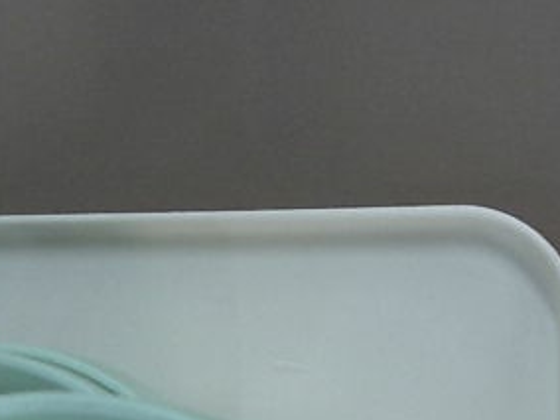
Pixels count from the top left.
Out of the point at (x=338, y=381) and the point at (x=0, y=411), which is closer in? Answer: The point at (x=0, y=411)
